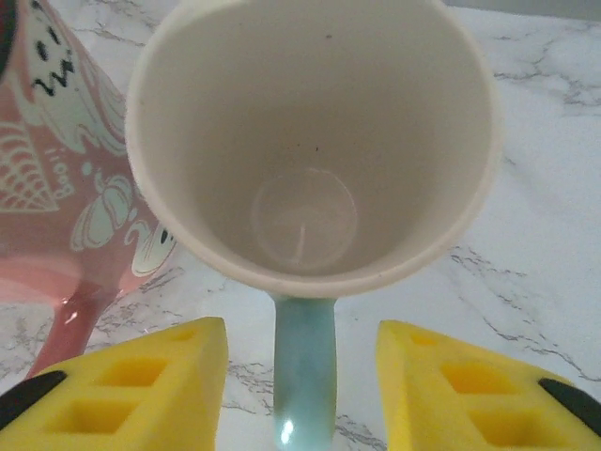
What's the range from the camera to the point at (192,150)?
Its depth is about 4.0 inches.
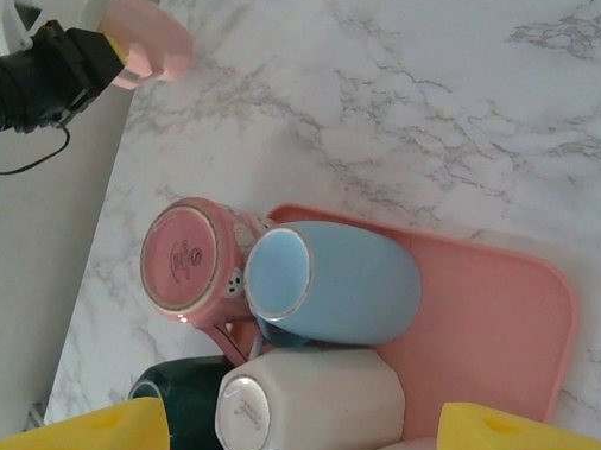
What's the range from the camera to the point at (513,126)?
Its depth is about 12.2 inches.
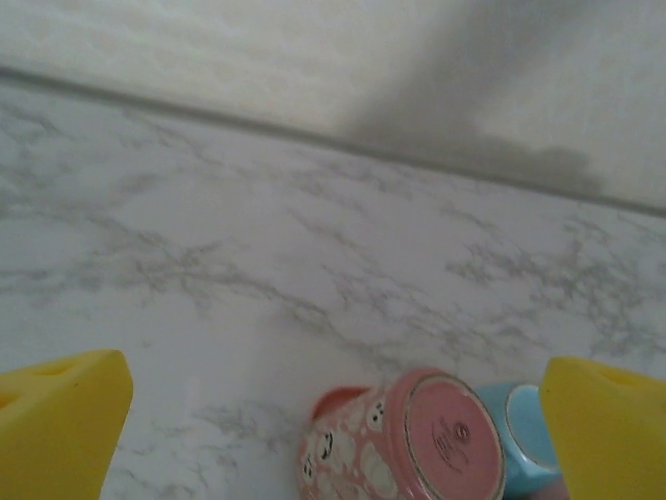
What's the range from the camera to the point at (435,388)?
Its depth is about 9.4 inches.
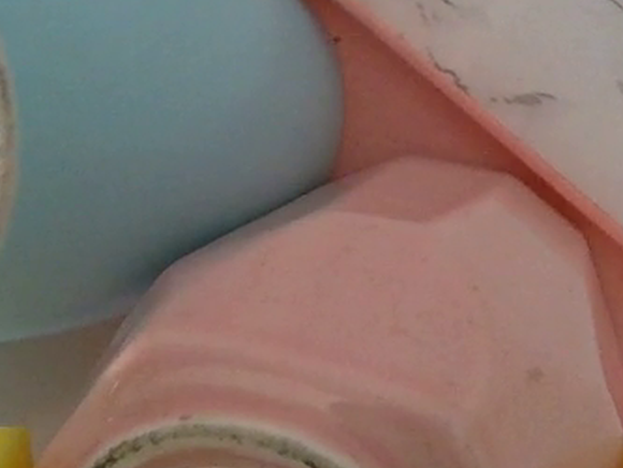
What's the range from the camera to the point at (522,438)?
Its depth is about 2.9 inches.
